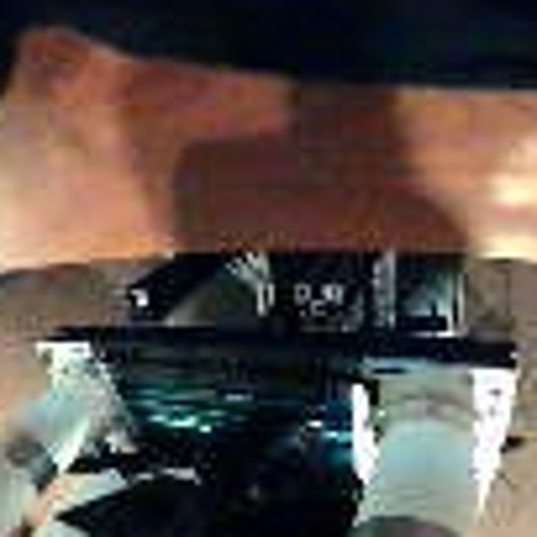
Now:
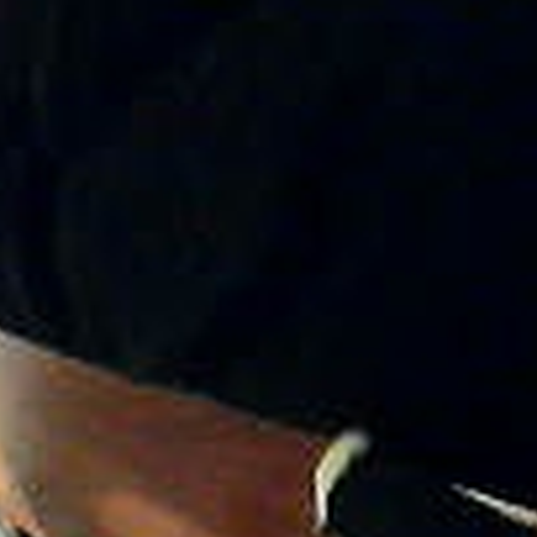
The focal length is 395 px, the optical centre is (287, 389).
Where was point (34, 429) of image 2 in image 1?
[187, 93]
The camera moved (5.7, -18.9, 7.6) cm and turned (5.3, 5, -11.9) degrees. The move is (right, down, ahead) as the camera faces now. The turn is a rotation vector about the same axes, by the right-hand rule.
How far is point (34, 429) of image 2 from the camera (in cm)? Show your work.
Match in image 1: (187, 93)
Lens distortion: too large to triangulate
Estimated depth ≈ 14.1 cm
